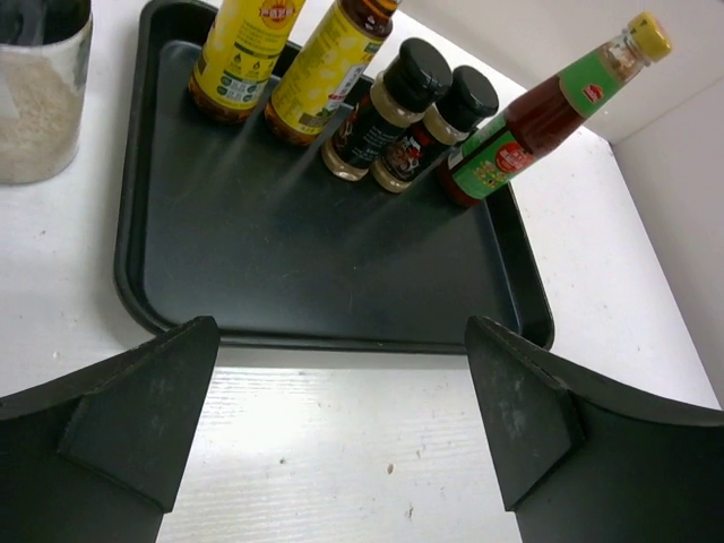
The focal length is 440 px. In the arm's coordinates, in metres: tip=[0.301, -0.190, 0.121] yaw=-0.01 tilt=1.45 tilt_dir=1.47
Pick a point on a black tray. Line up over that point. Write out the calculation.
Black tray: at (240, 232)
Spot straight below the gripper: (226, 399)
Gap right in the image ~ -0.008 m (measured in the arm's xy plane; from this camera angle, the point appears right of the landing spot)
Gap up in the image ~ 0.101 m
Image right, in the arm's axes = (cos(yaw), sin(yaw)) = (cos(-0.01), sin(-0.01)) = (1.000, -0.010)
Image up, in the arm's axes = (-sin(yaw), cos(yaw)) = (0.010, 1.000)
Move = gap right * image right + gap up * image up = -0.008 * (1.000, -0.010) + 0.101 * (0.010, 1.000) = (-0.007, 0.101) m
Goal = tip + move = (0.301, -0.190) + (-0.007, 0.101) = (0.294, -0.089) m
Length of the move = sqrt((-0.007)**2 + 0.101**2) = 0.101 m
Already lined up (within 0.02 m)? 0.101 >= 0.02, so no
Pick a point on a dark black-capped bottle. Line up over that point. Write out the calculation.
Dark black-capped bottle: at (448, 121)
Spot straight below the gripper: (226, 399)
Gap right in the image ~ 0.096 m
Gap up in the image ~ 0.185 m
Image right, in the arm's axes = (cos(yaw), sin(yaw)) = (cos(-0.01), sin(-0.01)) = (1.000, -0.010)
Image up, in the arm's axes = (-sin(yaw), cos(yaw)) = (0.010, 1.000)
Move = gap right * image right + gap up * image up = 0.096 * (1.000, -0.010) + 0.185 * (0.010, 1.000) = (0.098, 0.184) m
Goal = tip + move = (0.301, -0.190) + (0.098, 0.184) = (0.399, -0.006) m
Length of the move = sqrt(0.098**2 + 0.184**2) = 0.208 m
Already lined up (within 0.02 m)? 0.208 >= 0.02, so no
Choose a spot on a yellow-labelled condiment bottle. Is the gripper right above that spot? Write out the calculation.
Yellow-labelled condiment bottle: at (244, 44)
Spot straight below the gripper: (226, 399)
Gap right in the image ~ -0.043 m (measured in the arm's xy plane; from this camera angle, the point appears right of the landing spot)
Gap up in the image ~ 0.176 m
Image right, in the arm's axes = (cos(yaw), sin(yaw)) = (cos(-0.01), sin(-0.01)) = (1.000, -0.010)
Image up, in the arm's axes = (-sin(yaw), cos(yaw)) = (0.010, 1.000)
Move = gap right * image right + gap up * image up = -0.043 * (1.000, -0.010) + 0.176 * (0.010, 1.000) = (-0.041, 0.176) m
Goal = tip + move = (0.301, -0.190) + (-0.041, 0.176) = (0.260, -0.014) m
Length of the move = sqrt((-0.041)**2 + 0.176**2) = 0.181 m
Lined up (within 0.02 m)? 0.181 >= 0.02, so no
